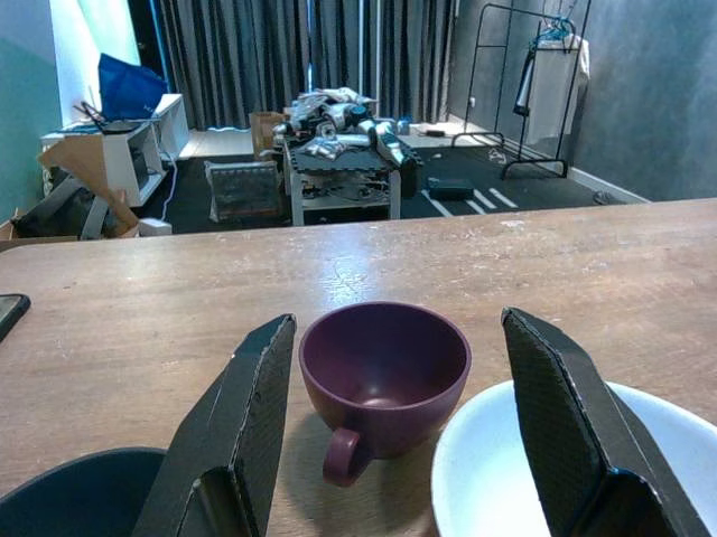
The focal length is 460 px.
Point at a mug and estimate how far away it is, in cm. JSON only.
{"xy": [383, 375], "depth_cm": 30.9}
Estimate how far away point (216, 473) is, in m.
0.065
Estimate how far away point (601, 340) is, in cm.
37.5
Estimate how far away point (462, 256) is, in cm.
52.3
